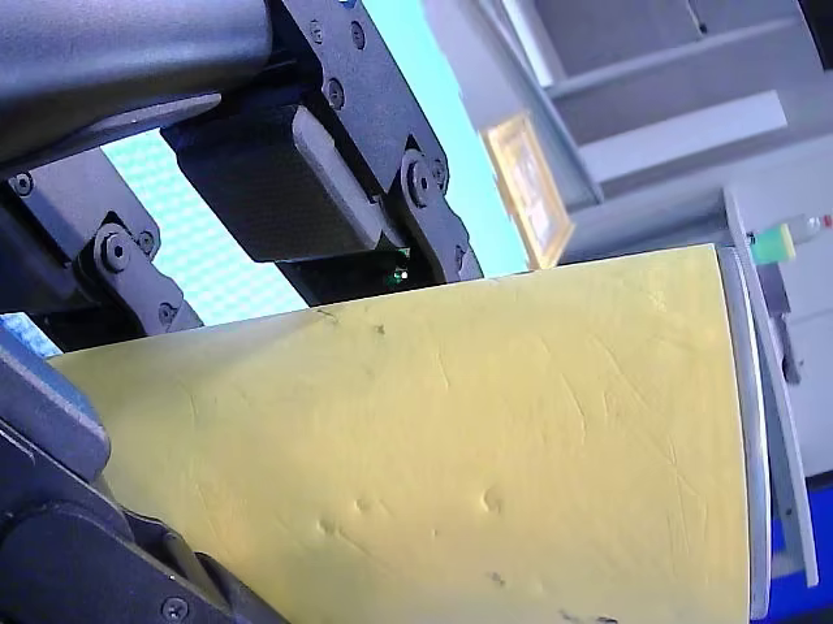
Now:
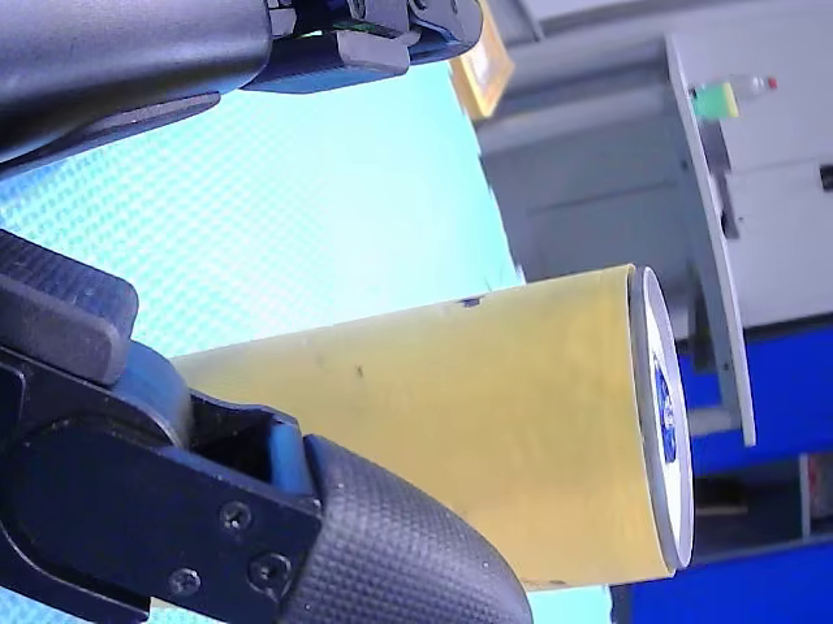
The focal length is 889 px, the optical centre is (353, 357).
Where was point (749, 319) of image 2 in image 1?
[810, 468]
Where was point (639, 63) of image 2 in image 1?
[698, 217]
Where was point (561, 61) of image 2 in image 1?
[621, 220]
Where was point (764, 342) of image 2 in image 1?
[825, 490]
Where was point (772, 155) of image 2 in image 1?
[830, 298]
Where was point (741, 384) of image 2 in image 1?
[804, 528]
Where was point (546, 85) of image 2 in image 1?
[607, 246]
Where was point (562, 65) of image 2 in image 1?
[623, 224]
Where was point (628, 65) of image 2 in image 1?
[687, 219]
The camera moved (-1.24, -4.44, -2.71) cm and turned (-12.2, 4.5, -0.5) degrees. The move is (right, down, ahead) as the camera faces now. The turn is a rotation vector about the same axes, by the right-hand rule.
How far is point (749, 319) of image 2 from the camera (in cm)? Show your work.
Same point in image 1: (810, 468)
Lens distortion: too large to triangulate
Depth by eye ≈ 273.0 cm
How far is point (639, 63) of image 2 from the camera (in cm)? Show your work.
Same point in image 1: (698, 217)
Lens distortion: too large to triangulate
Depth by eye ≈ 249.0 cm
